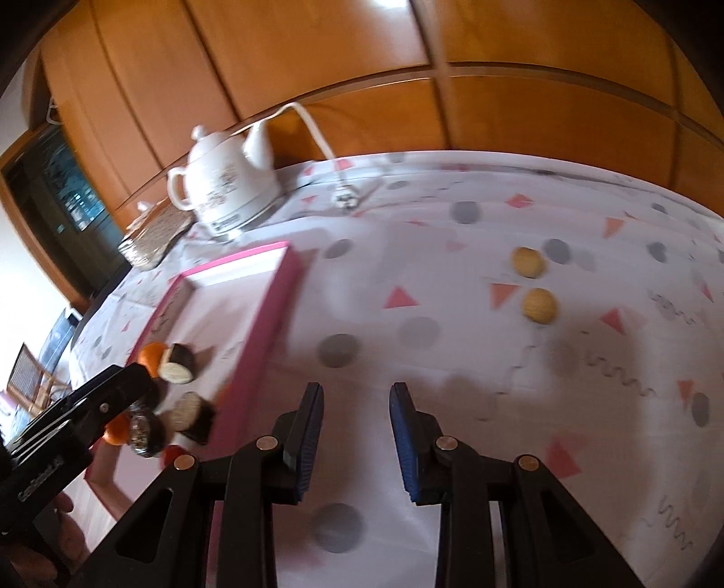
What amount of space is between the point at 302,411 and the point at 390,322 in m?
0.124

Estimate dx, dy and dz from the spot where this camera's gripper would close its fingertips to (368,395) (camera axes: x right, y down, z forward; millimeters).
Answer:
(7, 15, 44)

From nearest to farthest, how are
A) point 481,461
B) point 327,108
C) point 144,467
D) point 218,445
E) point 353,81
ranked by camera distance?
point 481,461
point 218,445
point 144,467
point 353,81
point 327,108

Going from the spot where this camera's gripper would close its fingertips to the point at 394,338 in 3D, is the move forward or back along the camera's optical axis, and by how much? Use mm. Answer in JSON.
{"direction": "forward", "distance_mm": 68}

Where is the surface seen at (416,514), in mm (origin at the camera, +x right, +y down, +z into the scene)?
(32, 105, 118)

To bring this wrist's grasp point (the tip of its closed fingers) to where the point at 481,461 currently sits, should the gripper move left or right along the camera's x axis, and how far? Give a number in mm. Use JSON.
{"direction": "right", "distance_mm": 37}

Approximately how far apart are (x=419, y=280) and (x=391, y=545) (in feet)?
0.642

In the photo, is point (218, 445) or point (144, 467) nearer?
point (218, 445)

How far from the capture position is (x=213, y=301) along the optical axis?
0.974 feet

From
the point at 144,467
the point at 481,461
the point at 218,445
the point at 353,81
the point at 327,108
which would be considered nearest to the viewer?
the point at 481,461

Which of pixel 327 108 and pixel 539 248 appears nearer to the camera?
pixel 539 248

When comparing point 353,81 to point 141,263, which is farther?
point 141,263

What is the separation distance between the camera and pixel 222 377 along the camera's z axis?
0.214 m

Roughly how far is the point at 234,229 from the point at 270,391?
317 millimetres

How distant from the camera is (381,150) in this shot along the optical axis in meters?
0.395

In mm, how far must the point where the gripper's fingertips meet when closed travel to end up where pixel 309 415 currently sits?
39

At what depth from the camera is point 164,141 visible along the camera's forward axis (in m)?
0.505

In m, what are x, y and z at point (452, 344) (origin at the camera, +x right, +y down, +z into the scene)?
(0.066, 0.019, 0.183)

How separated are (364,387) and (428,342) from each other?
5.4 centimetres

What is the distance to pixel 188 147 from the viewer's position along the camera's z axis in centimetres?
50.6

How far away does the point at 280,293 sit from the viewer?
243mm

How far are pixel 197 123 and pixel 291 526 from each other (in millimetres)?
718

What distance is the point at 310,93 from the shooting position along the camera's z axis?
344mm

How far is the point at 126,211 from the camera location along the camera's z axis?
878 mm

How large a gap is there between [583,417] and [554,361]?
0.045m

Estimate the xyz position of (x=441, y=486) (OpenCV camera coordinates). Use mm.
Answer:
(25, 49, 66)

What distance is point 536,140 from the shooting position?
27.1 centimetres
